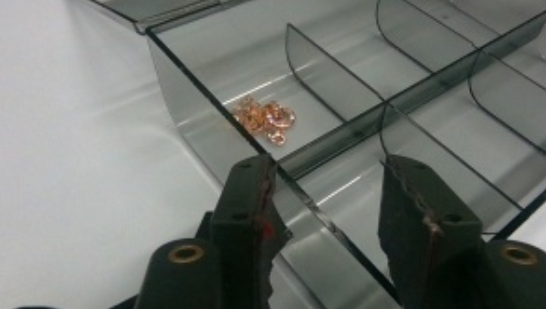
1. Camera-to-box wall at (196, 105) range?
0.131m
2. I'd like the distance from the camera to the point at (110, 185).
0.155m
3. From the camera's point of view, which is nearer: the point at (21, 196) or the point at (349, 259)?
The point at (349, 259)
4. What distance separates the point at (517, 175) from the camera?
0.160m
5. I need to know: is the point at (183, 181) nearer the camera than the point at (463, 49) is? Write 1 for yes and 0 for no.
1
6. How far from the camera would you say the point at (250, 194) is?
0.079m
